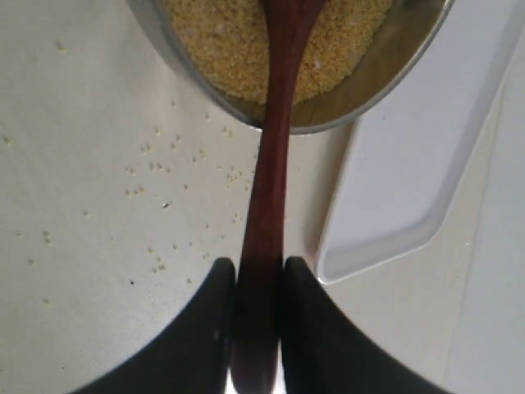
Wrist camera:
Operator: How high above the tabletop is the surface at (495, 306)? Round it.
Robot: 2 inches
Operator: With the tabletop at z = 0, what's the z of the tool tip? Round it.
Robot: 3 inches
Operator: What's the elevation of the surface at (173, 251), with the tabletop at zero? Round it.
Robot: 0 inches
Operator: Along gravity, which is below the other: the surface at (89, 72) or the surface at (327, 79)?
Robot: The surface at (89, 72)
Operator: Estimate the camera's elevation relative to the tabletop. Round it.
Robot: 6 inches
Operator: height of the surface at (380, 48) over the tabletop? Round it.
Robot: 2 inches
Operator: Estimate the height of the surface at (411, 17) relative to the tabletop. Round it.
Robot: 2 inches
